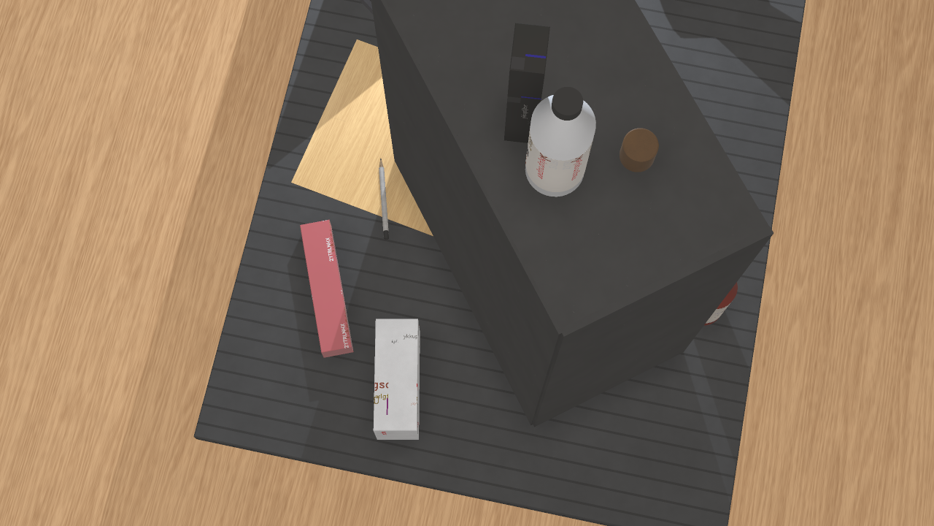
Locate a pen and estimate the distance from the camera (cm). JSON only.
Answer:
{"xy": [383, 201], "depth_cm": 203.8}

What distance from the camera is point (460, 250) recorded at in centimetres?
181.1

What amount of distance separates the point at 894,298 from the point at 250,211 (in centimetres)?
142.5

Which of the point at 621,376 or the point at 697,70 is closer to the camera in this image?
the point at 621,376

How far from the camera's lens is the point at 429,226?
6.626 feet

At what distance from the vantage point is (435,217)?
1.903 meters

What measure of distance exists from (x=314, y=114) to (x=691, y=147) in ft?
2.739

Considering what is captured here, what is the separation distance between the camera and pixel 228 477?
2687 mm

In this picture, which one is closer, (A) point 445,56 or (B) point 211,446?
(A) point 445,56

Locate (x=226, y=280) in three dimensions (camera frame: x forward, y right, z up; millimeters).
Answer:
(2808, -525, -37)

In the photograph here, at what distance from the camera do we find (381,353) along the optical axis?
74.34 inches

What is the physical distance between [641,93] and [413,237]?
0.665 m

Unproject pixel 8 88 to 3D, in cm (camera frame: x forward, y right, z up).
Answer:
(293.5, -104.7, 39.9)

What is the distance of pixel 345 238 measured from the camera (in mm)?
2029

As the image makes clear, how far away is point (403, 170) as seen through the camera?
6.585 ft

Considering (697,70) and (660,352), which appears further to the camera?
(697,70)

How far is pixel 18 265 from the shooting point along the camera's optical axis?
110.87 inches

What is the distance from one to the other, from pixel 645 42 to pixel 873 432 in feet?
5.050
